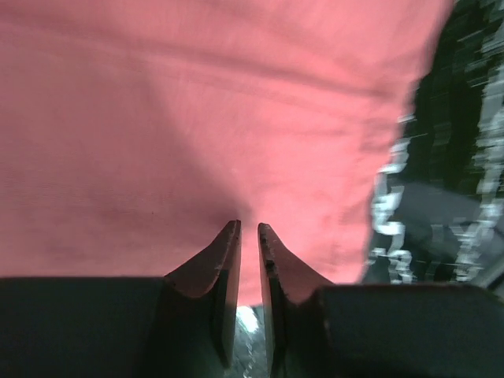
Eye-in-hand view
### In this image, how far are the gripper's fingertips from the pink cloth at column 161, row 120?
6.5 cm

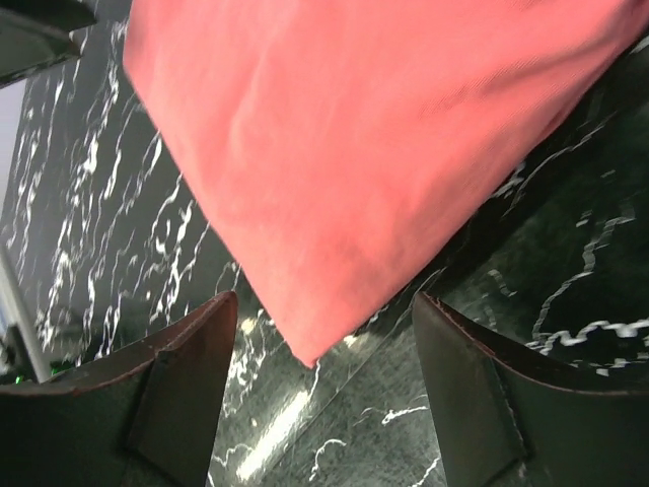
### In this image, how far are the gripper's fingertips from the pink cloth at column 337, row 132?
7.0 cm

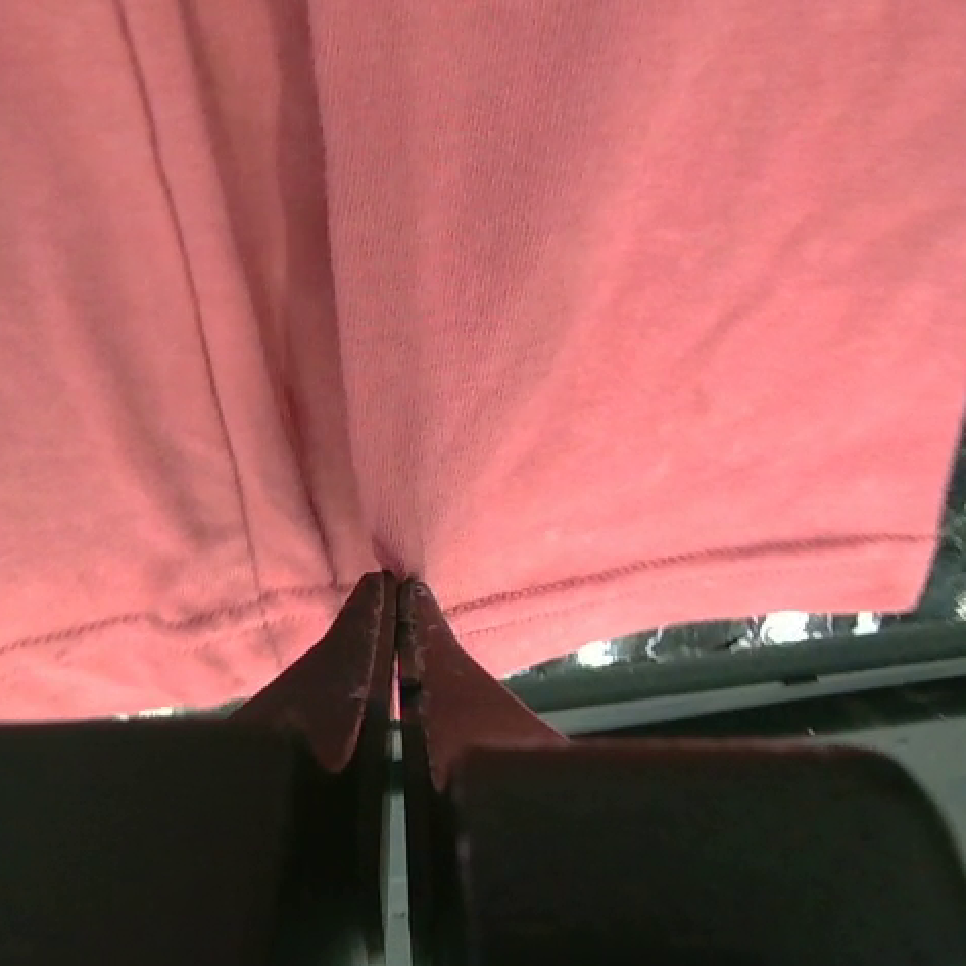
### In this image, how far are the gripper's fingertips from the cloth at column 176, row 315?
6.4 cm

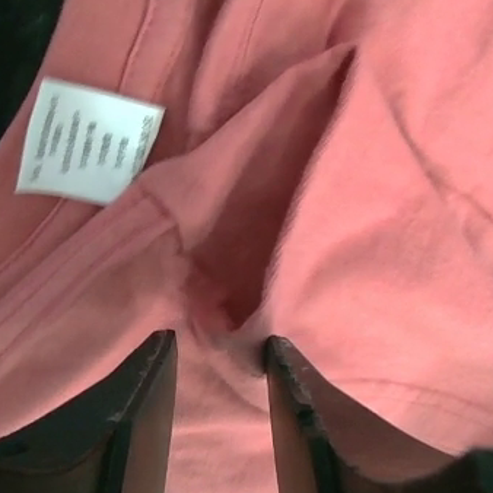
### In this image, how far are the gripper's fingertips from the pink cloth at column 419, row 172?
7.7 cm

